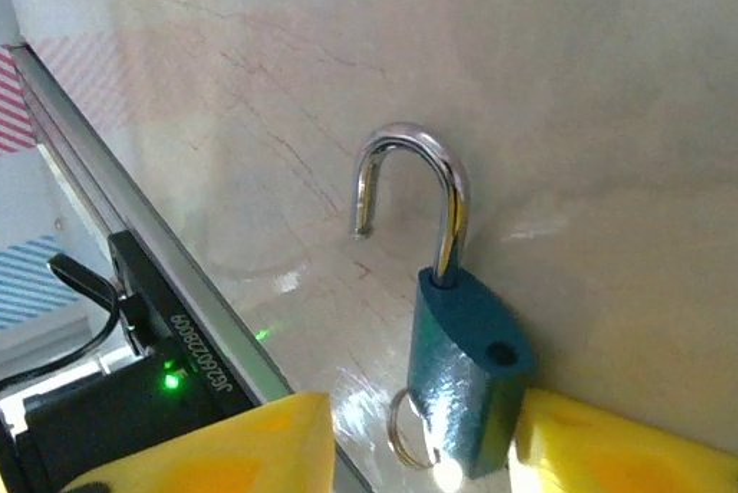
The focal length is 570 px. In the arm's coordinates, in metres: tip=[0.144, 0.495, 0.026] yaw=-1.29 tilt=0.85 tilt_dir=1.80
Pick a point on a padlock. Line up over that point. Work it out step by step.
Padlock: pixel (460, 380)
Going straight down, the gripper lands at: (432, 411)
Error right in the image ~ 0.007 m
Error up in the image ~ 0.011 m
Image right, in the arm's axes = (cos(yaw), sin(yaw)) = (cos(-1.29), sin(-1.29)) = (0.277, -0.961)
Image up, in the arm's axes = (-sin(yaw), cos(yaw)) = (0.961, 0.277)
Move = error right * image right + error up * image up = 0.007 * (0.277, -0.961) + 0.011 * (0.961, 0.277) = (0.013, -0.004) m
New position = tip + move = (0.144, 0.495) + (0.013, -0.004) = (0.157, 0.491) m
Length of the move = sqrt(0.013**2 + (-0.004)**2) = 0.014 m
Lined up before moving (within 0.02 m)? 0.014 < 0.02, so yes
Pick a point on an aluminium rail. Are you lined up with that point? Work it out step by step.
Aluminium rail: pixel (131, 223)
Going straight down, the gripper lands at: (432, 411)
Error right in the image ~ -0.222 m
Error up in the image ~ -0.046 m, ignoring height (the point only appears above the landing spot because of the viewpoint)
Image right, in the arm's axes = (cos(yaw), sin(yaw)) = (cos(-1.29), sin(-1.29)) = (0.277, -0.961)
Image up, in the arm's axes = (-sin(yaw), cos(yaw)) = (0.961, 0.277)
Move = error right * image right + error up * image up = -0.222 * (0.277, -0.961) + (-0.046) * (0.961, 0.277) = (-0.106, 0.201) m
New position = tip + move = (0.144, 0.495) + (-0.106, 0.201) = (0.038, 0.696) m
Length of the move = sqrt((-0.106)**2 + 0.201**2) = 0.227 m
Lined up (within 0.02 m)? 0.227 >= 0.02, so no
